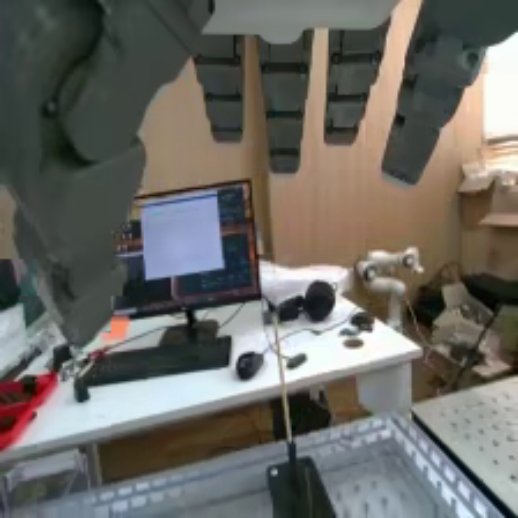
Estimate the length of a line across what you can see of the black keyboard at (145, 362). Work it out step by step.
Physical span ≈ 41.9 cm
Edges: (89, 371), (229, 351)
Apparent span = √((229 − 89)² + (371 − 351)²) = 141 px
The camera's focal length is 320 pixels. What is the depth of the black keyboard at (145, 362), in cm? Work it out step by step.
Depth = focal length × physical span ÷ apparent span = 320 × 41.9 ÷ 141 = 95.1 cm
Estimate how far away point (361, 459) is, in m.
0.44
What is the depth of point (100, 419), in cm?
74.2
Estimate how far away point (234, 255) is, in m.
1.10
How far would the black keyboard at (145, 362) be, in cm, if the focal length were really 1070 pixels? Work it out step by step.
Depth = focal length × physical span ÷ apparent span = 1070 × 41.9 ÷ 141 = 318.0 cm
